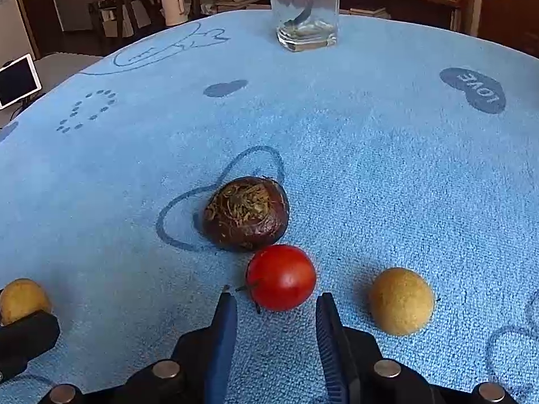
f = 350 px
To put the tablet at the image centre by turning the camera, should the camera turn left or right?
(A) left
(B) right
-> A
Viewing this image upside down (turned, not mirrored), which side of the red tomato at 281,278 is the loose yellow-brown fruit at 401,300 on, left or right?
(A) left
(B) right
-> A
To bring the tablet toward the dark fruit at 246,214, should the gripper drag it rightward in the image?
(A) yes
(B) no
-> A
If the dark fruit at 246,214 is towed to the left on screen, is it being pulled toward the loose yellow-brown fruit at 401,300?
(A) no
(B) yes
-> A
With a depth crop keeping only points closer than some threshold, which of the red tomato at 281,278 or the tablet could be kept while the other is removed?
(A) the red tomato
(B) the tablet
-> A
